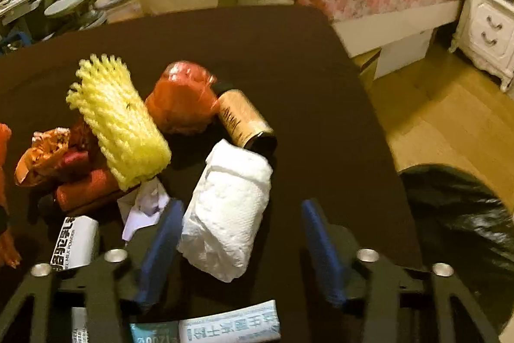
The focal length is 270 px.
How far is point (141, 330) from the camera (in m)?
0.096
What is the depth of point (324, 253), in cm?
8.1
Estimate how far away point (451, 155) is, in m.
0.849
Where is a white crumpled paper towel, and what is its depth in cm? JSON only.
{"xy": [230, 209], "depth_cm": 11.2}
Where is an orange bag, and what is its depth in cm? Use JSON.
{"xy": [182, 101], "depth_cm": 16.6}
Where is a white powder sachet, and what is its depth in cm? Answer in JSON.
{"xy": [76, 244], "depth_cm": 11.2}
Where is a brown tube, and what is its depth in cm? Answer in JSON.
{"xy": [245, 118], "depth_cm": 16.7}
